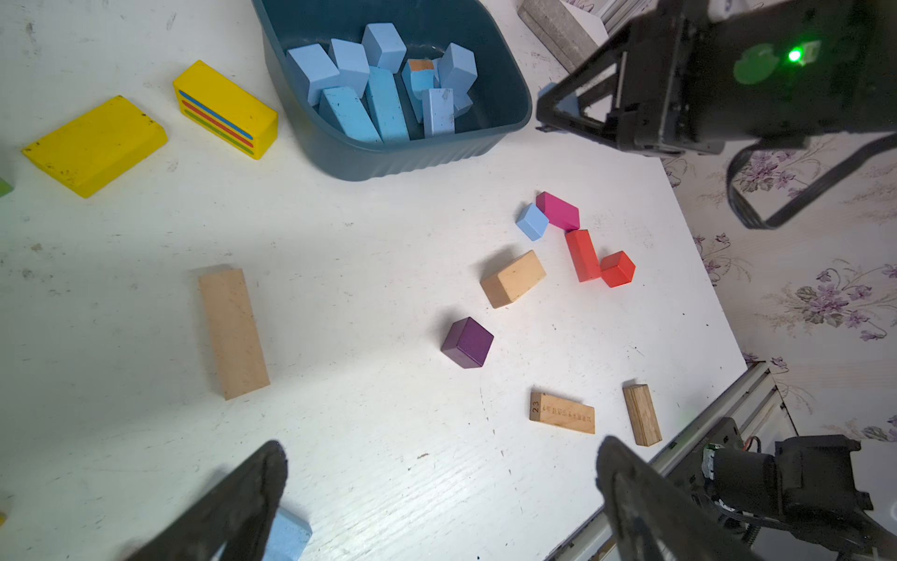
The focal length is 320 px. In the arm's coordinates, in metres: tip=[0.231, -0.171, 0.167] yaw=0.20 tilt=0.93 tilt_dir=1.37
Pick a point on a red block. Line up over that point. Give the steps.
Red block: pixel (580, 246)
Where the gripper would land: (342, 426)
Offset right in the picture ≈ 0.267 m
Offset up in the picture ≈ 0.184 m
Picture right, in the arm's axes = (cos(yaw), sin(yaw)) = (cos(0.20), sin(0.20)) = (0.980, 0.199)
Picture up, in the arm's axes = (-sin(yaw), cos(yaw)) = (-0.199, 0.980)
Move = offset right × picture right + offset up × picture up = 0.267 × (0.980, 0.199) + 0.184 × (-0.199, 0.980) = (0.225, 0.233) m
Goal = tip + move = (0.231, -0.171) + (0.225, 0.233) = (0.456, 0.062) m
Length of the move = √(0.225² + 0.233²) = 0.324 m
Lined up to begin with (within 0.02 m)? 0.324 ≥ 0.02, so no
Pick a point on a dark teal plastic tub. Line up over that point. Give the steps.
Dark teal plastic tub: pixel (434, 24)
Where the gripper would land: (342, 426)
Offset right in the picture ≈ 0.047 m
Offset up in the picture ≈ 0.370 m
Picture right, in the arm's axes = (cos(yaw), sin(yaw)) = (cos(0.20), sin(0.20)) = (0.980, 0.199)
Picture up, in the arm's axes = (-sin(yaw), cos(yaw)) = (-0.199, 0.980)
Move = offset right × picture right + offset up × picture up = 0.047 × (0.980, 0.199) + 0.370 × (-0.199, 0.980) = (-0.028, 0.372) m
Goal = tip + move = (0.231, -0.171) + (-0.028, 0.372) = (0.203, 0.201) m
Length of the move = √((-0.028)² + 0.372²) = 0.373 m
Lined up to begin with (within 0.02 m)? 0.373 ≥ 0.02, so no
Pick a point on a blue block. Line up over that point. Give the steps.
Blue block: pixel (381, 92)
Where the gripper would land: (342, 426)
Offset right in the picture ≈ 0.002 m
Offset up in the picture ≈ 0.275 m
Picture right, in the arm's axes = (cos(yaw), sin(yaw)) = (cos(0.20), sin(0.20)) = (0.980, 0.199)
Picture up, in the arm's axes = (-sin(yaw), cos(yaw)) = (-0.199, 0.980)
Move = offset right × picture right + offset up × picture up = 0.002 × (0.980, 0.199) + 0.275 × (-0.199, 0.980) = (-0.053, 0.270) m
Goal = tip + move = (0.231, -0.171) + (-0.053, 0.270) = (0.178, 0.099) m
Length of the move = √((-0.053)² + 0.270²) = 0.275 m
Lined up to begin with (within 0.02 m)? 0.275 ≥ 0.02, so no
